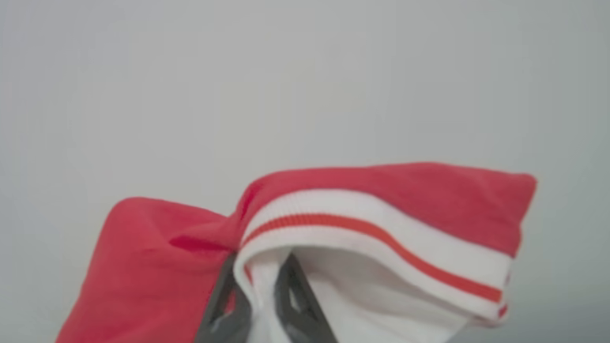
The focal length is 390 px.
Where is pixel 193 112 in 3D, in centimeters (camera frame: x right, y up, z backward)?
(-12.5, 6.6, -43.5)

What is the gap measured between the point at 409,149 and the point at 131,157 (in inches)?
12.89

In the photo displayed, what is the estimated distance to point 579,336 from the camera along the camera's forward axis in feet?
1.90

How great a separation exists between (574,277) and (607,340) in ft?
0.50

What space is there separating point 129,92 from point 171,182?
0.388ft

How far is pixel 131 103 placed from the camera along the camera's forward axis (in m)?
0.43

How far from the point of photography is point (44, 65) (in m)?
0.42

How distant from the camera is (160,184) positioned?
1.568ft

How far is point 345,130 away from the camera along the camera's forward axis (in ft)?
1.42

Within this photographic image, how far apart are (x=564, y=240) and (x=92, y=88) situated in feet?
1.93

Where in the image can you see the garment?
[383, 202]

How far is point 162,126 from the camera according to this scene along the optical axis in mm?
445

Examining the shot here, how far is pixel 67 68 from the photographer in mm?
417

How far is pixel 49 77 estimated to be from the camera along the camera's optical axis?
0.42m

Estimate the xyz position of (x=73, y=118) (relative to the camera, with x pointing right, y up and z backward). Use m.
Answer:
(-0.276, 0.064, -0.443)
